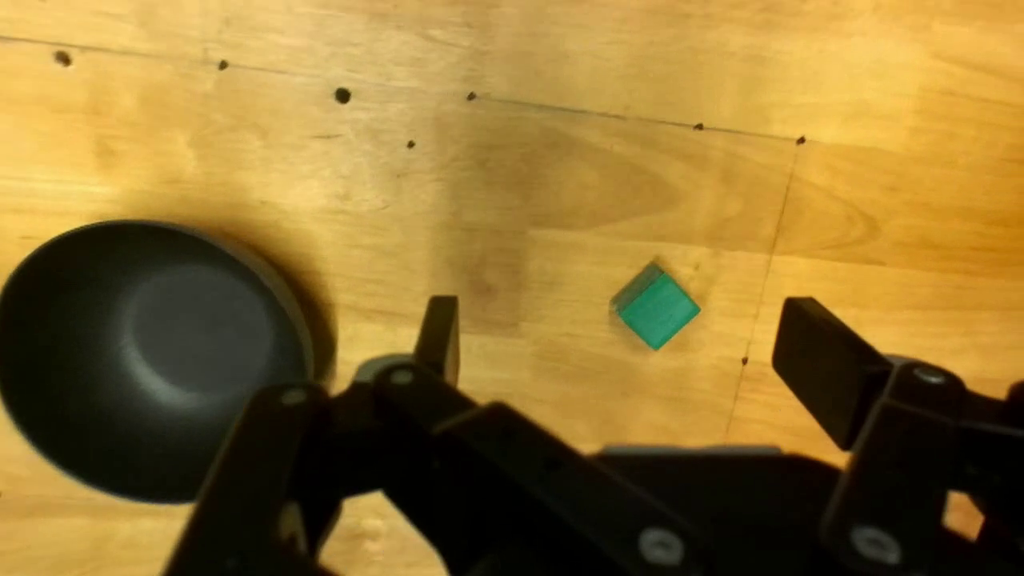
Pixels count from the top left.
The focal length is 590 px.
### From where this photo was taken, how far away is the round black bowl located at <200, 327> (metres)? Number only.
0.38

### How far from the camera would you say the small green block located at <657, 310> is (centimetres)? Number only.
35

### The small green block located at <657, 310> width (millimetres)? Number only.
40

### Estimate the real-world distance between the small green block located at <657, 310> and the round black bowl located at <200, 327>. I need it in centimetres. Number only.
29

